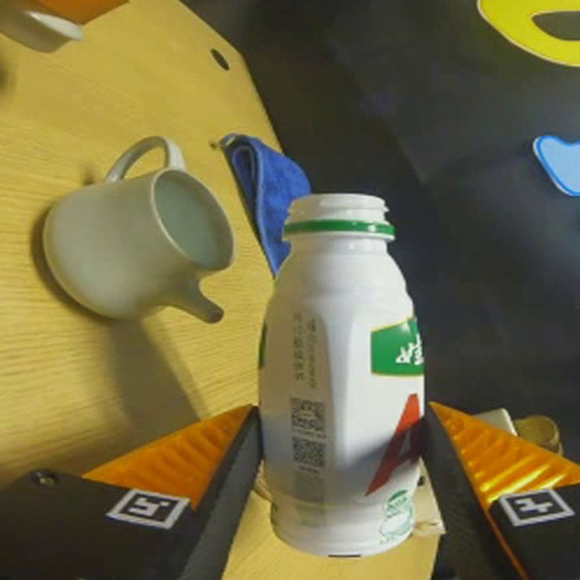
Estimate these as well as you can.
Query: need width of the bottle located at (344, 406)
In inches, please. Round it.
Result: The bottle located at (344, 406): about 2 inches.
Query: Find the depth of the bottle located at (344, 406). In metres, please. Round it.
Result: 0.12 metres from the camera.
